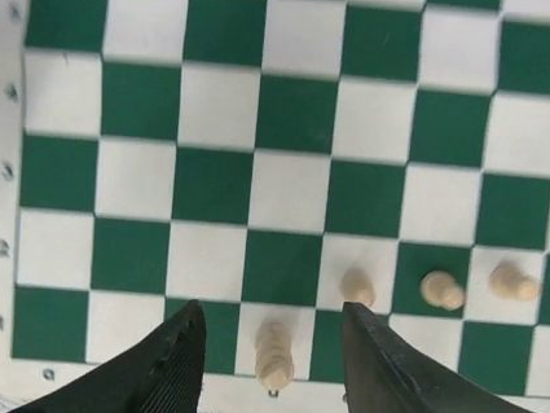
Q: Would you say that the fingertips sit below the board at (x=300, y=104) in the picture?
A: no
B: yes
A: B
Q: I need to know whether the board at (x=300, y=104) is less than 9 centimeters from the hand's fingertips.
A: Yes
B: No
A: B
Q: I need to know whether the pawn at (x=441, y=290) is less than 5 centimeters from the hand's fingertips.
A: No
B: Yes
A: A
